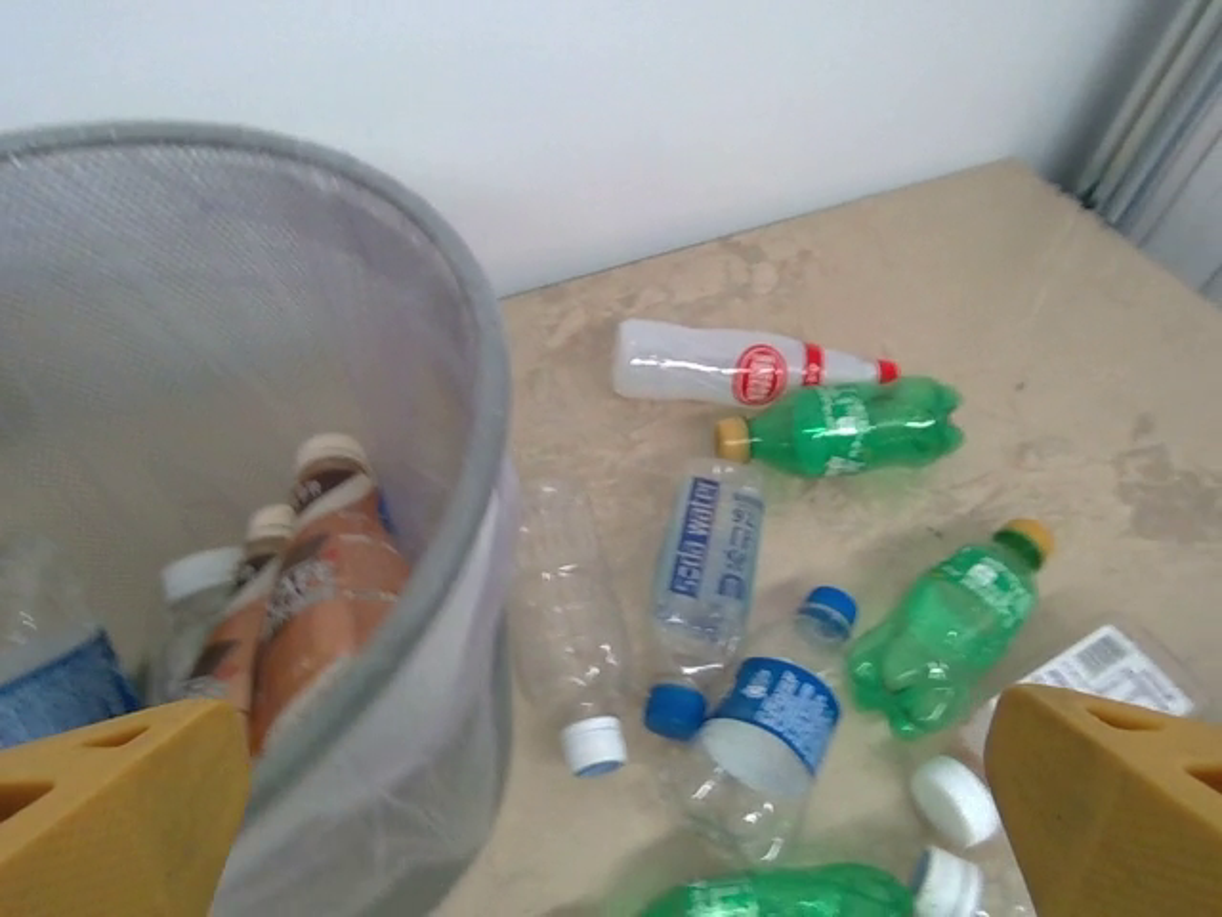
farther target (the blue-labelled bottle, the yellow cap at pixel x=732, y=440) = The yellow cap
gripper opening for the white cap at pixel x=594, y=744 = 0.03 metres
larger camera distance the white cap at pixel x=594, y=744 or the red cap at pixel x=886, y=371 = The red cap
